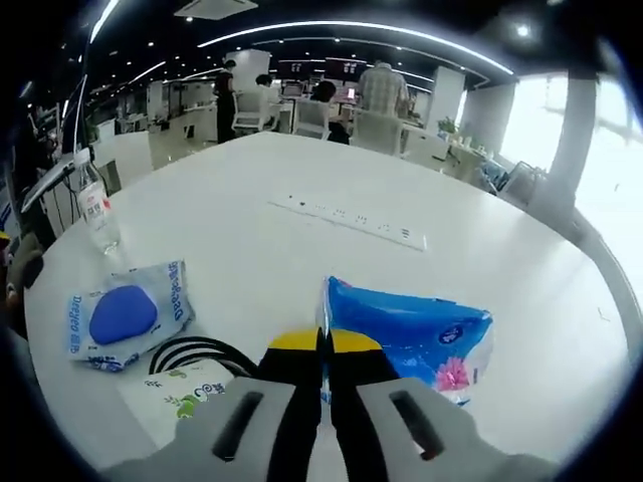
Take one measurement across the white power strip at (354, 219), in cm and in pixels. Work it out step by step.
Actual size ≈ 28.7 cm
Edge pixels: (281, 197), (425, 242)
Apparent size = √((425 - 281)² + (242 - 197)²) = 151 px
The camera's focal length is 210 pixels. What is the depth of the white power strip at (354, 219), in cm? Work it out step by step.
Distance from the camera = focal length × actual size / apparent size = 210 × 28.7 / 151 = 39.9 cm
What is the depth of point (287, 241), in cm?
30.9
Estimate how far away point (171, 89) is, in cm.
316.9
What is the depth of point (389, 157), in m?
0.823
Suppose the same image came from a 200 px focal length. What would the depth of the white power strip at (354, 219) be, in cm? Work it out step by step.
Distance from the camera = focal length × actual size / apparent size = 200 × 28.7 / 151 = 38.0 cm
